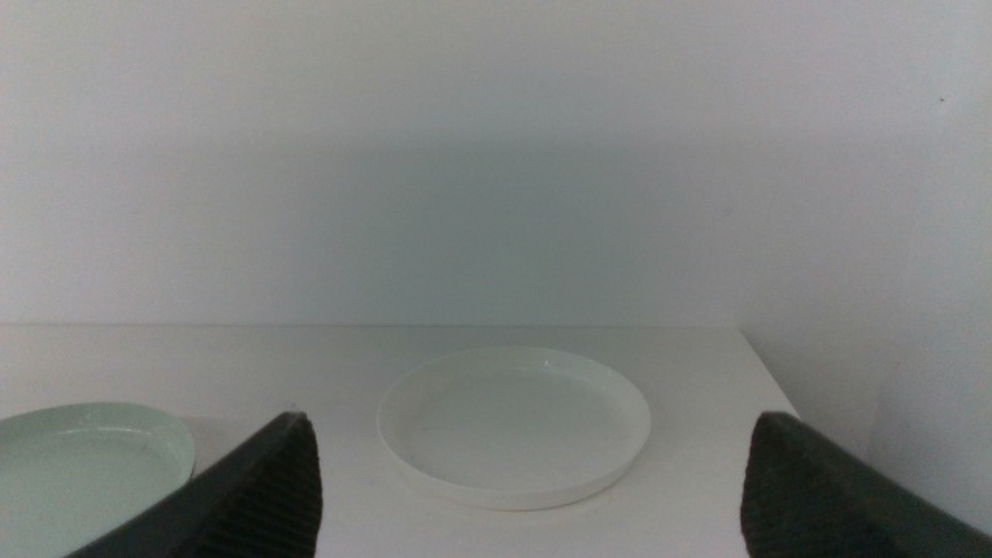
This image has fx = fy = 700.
Q: What is the Euclidean distance from the gripper fingertips to the white bowl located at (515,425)?
A: 38.7 cm.
